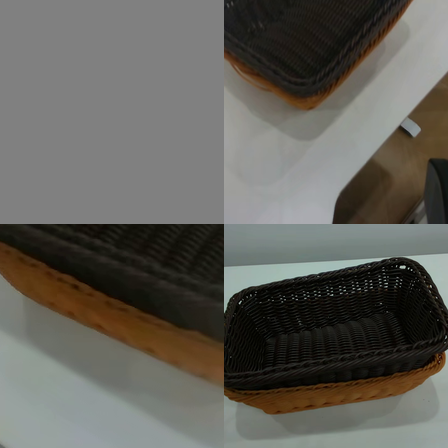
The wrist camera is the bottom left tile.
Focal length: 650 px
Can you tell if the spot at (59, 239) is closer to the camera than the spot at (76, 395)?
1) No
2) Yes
2
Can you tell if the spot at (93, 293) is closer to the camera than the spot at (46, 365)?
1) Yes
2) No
1
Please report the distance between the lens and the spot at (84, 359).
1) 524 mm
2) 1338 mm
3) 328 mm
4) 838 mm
1
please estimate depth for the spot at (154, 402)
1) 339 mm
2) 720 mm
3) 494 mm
3
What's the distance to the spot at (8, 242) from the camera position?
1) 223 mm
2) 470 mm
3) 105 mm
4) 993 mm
2
